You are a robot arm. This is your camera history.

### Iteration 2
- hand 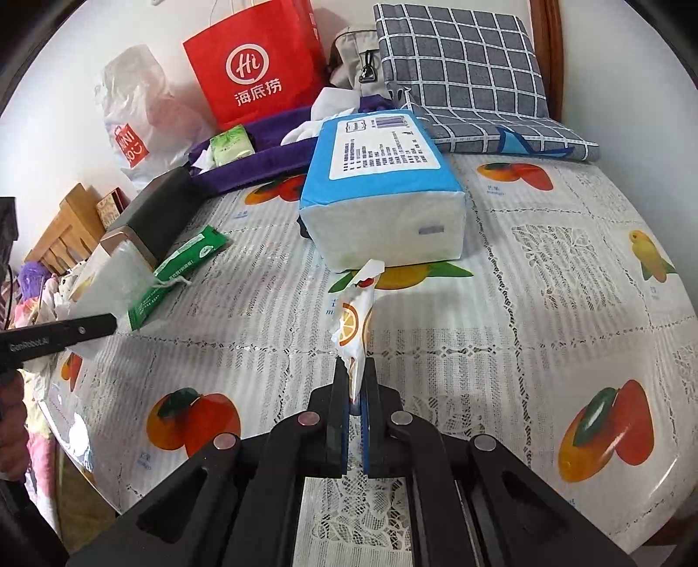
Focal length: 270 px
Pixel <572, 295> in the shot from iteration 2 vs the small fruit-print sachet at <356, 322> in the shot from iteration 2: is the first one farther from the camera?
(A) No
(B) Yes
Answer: B
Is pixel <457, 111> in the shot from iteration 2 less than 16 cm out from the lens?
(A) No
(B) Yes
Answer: A

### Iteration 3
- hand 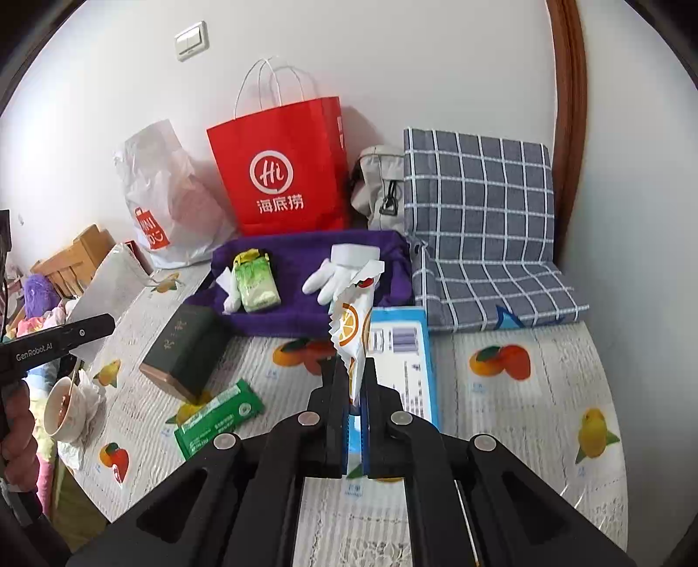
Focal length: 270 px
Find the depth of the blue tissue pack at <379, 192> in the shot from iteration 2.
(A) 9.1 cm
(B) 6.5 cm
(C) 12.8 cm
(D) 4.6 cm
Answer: C
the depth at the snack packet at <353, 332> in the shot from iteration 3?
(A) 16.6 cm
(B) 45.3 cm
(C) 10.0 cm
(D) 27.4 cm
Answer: C
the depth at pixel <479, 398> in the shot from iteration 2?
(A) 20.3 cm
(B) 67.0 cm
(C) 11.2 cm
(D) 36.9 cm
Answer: C
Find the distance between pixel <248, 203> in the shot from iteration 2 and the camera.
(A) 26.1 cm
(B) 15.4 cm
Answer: A
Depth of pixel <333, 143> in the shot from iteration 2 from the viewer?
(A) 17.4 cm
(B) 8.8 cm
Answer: A
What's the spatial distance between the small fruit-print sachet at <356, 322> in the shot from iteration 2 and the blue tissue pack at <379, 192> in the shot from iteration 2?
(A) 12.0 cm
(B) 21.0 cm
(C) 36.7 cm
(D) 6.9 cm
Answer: D
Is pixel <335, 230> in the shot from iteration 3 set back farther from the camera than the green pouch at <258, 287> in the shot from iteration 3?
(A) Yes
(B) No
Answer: A
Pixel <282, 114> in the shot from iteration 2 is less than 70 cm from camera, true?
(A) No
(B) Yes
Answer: B
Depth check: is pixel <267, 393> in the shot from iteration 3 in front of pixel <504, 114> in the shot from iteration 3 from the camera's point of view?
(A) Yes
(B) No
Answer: A
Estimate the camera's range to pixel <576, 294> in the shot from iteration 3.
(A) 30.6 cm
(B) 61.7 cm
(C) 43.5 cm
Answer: A
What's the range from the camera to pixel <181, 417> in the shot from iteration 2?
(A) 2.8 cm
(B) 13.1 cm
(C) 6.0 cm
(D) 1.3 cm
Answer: B
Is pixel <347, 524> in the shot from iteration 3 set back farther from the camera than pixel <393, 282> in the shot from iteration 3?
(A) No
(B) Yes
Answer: A
